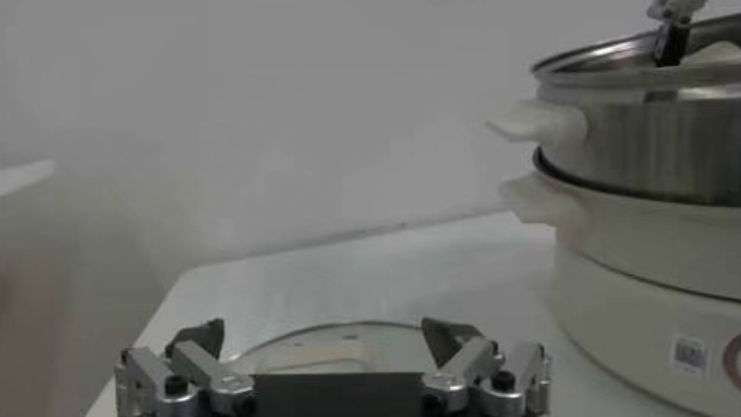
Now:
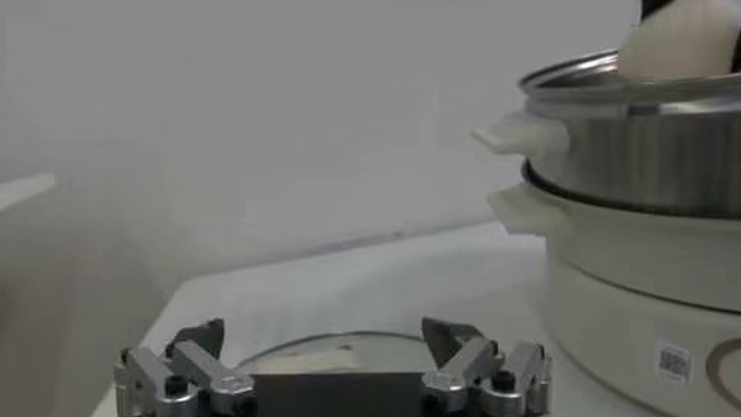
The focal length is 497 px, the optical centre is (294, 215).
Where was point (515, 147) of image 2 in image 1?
[528, 134]
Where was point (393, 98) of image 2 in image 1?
[398, 86]
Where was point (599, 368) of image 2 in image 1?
[609, 359]
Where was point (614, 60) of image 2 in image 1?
[631, 47]
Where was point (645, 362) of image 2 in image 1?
[659, 354]
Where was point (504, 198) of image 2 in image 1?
[515, 188]
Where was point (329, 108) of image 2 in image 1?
[332, 96]
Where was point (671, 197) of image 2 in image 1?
[691, 185]
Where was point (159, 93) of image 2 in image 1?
[160, 80]
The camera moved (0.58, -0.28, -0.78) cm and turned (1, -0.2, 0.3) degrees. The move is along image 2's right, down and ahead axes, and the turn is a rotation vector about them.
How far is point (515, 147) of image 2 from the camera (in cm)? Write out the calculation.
Match in image 1: (528, 134)
Lens distortion: small
Without the rotation = (528, 134) rotated by (-1, 0.2, -0.3) degrees = (529, 142)
Shift in x = 529 − 515 = 14 px
Pixels from centre = 529 − 294 = 235 px
Depth = (focal length × move right − pixels from centre × move ahead) ÷ shift = (497 × 0.58 − 235 × (-0.78)) ÷ 14 = (288.26 − (-183.3)) ÷ 14 = 471.56 ÷ 14 = 33.7 cm
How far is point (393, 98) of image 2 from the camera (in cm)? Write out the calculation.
Match in image 1: (398, 86)
Lens distortion: small
Without the rotation = (398, 86) rotated by (-1, 0.2, -0.3) degrees = (399, 95)
Shift in x = 399 − 393 = 6 px, too small to triangulate
Estimated depth ≈ 69.5 cm
